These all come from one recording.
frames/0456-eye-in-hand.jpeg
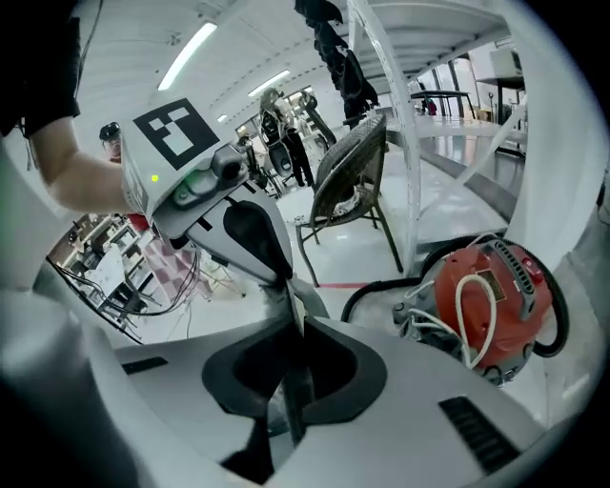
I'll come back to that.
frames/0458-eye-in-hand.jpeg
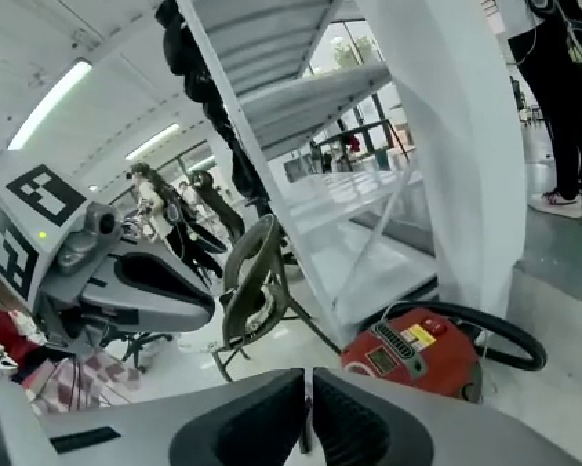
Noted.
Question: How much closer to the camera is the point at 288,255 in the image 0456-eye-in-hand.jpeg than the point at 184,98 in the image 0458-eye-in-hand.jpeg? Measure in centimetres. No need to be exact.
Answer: 293 centimeters

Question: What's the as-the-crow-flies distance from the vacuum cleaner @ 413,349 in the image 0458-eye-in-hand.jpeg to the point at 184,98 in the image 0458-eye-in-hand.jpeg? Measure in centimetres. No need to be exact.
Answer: 421 centimeters

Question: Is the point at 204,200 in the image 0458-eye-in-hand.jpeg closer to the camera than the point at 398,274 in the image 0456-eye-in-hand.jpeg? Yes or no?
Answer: no

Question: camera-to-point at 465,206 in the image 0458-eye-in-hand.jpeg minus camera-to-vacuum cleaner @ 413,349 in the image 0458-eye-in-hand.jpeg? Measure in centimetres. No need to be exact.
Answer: 17 centimeters

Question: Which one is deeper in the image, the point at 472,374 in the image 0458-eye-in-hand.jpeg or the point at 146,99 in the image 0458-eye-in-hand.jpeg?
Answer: the point at 146,99 in the image 0458-eye-in-hand.jpeg

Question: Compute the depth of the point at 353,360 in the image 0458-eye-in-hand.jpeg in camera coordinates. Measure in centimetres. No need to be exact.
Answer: 35 centimeters

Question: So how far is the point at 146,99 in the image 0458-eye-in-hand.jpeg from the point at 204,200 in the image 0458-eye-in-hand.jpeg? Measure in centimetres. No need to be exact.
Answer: 255 centimeters

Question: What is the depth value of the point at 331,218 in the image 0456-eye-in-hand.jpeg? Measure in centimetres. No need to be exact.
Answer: 50 centimeters

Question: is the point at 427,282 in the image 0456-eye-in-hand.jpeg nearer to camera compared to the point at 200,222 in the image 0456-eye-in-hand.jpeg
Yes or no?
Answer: no

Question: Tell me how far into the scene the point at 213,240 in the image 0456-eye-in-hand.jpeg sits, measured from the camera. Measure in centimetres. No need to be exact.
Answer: 11 centimeters

